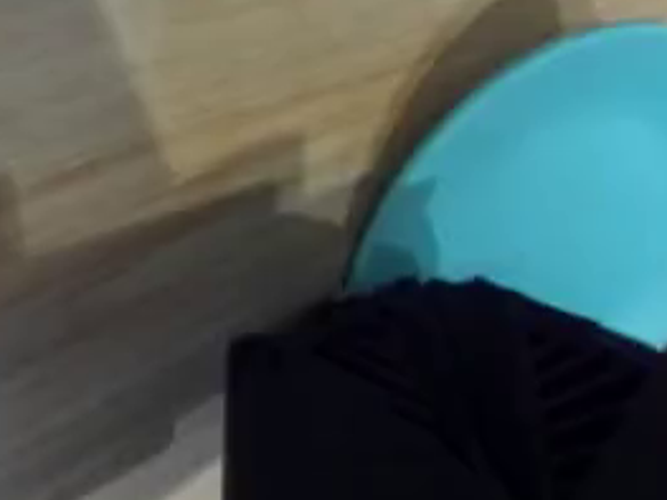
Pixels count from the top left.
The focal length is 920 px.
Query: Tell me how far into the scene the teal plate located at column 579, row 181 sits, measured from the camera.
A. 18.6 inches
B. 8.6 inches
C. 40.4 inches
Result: B
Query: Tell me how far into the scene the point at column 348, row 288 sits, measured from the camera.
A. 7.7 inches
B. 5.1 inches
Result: A
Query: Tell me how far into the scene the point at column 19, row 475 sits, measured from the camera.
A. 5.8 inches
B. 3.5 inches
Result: A
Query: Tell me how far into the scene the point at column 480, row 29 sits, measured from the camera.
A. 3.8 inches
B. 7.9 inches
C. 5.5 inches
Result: B
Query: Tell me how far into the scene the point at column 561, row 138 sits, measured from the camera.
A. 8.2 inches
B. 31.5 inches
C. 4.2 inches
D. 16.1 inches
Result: A
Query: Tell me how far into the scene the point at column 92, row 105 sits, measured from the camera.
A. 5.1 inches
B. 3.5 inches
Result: A
